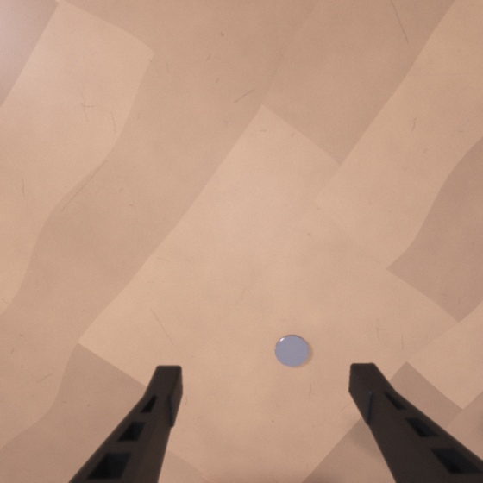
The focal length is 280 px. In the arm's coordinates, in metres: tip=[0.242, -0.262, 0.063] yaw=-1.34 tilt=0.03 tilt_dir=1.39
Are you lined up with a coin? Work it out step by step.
Coin: at (291, 350)
Going straight down, the gripper lands at: (259, 312)
Gap right in the image ≈ 0.020 m
Gap up in the image ≈ -0.023 m
Image right, in the arm's axes = (cos(yaw), sin(yaw)) = (cos(-1.34), sin(-1.34)) = (0.229, -0.973)
Image up, in the arm's axes = (-sin(yaw), cos(yaw)) = (0.973, 0.229)
Move = gap right · image right + gap up · image up = 0.020 · (0.229, -0.973) + (-0.023) · (0.973, 0.229) = (-0.018, -0.025) m
Goal = tip + move = (0.242, -0.262) + (-0.018, -0.025) = (0.224, -0.287) m
Distance to move = √((-0.018)² + (-0.025)²) = 0.031 m
Lined up (within 0.02 m)? 0.031 ≥ 0.02, so no
